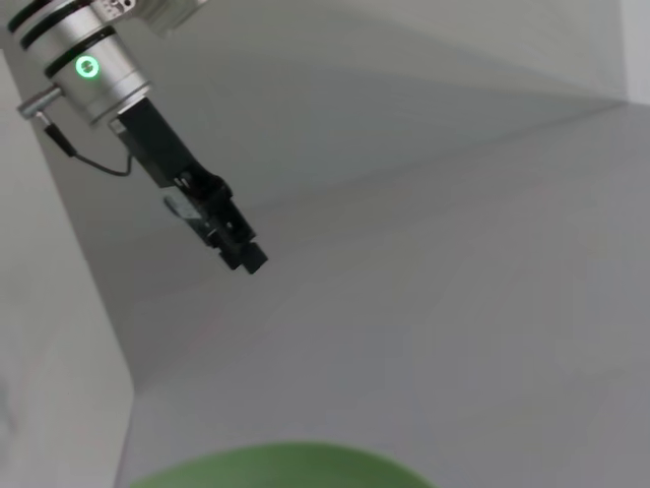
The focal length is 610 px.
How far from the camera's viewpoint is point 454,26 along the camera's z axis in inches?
54.15

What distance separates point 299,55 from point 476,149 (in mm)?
462

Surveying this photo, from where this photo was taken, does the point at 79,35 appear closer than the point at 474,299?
Yes

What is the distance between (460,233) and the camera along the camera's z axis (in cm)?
107.5

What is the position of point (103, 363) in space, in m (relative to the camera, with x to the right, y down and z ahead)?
(-0.281, 0.145, 0.762)

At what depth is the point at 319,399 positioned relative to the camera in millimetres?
762

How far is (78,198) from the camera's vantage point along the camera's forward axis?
1295 mm

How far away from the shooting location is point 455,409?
694 mm

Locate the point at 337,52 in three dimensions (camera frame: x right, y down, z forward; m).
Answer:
(0.012, -0.424, 1.354)

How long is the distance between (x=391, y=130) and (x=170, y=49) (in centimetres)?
51.9

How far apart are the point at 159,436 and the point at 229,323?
0.774 ft

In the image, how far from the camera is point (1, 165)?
64.6 cm

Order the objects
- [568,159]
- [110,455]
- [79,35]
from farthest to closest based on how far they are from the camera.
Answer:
[568,159] → [110,455] → [79,35]

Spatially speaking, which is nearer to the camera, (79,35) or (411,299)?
(79,35)

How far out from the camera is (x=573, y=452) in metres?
0.606

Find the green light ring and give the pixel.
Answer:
(90,68)

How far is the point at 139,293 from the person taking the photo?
3.747 feet

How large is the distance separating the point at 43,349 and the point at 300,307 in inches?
16.31
